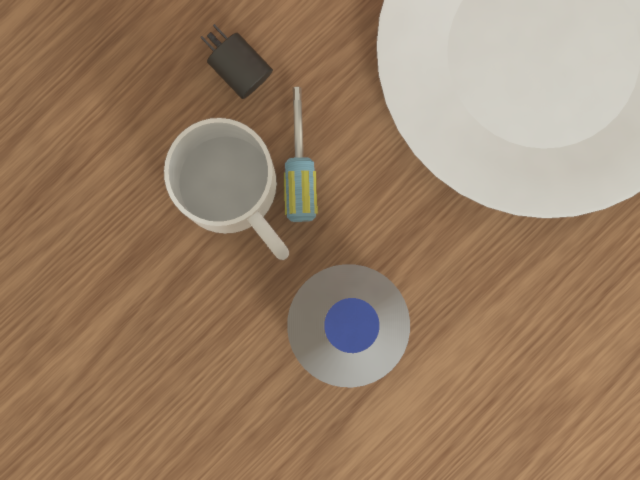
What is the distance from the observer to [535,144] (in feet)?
3.690

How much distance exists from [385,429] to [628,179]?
256mm

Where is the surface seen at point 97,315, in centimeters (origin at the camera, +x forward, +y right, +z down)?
(112.2, -16.5, 5.6)

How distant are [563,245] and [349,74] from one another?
0.204 m

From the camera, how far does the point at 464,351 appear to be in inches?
44.10

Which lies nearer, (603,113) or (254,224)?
(254,224)

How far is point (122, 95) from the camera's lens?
1132 mm

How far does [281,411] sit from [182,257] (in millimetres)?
135

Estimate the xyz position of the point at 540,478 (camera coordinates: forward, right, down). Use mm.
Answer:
(1115, 162, 175)

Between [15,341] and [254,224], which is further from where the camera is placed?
[15,341]

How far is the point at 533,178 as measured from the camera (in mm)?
1115

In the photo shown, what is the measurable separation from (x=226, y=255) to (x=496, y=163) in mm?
211

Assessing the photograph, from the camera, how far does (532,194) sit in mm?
1110

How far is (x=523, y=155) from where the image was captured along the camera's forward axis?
1122 mm

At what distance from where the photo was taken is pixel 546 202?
110.8 cm

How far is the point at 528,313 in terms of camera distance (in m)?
1.122
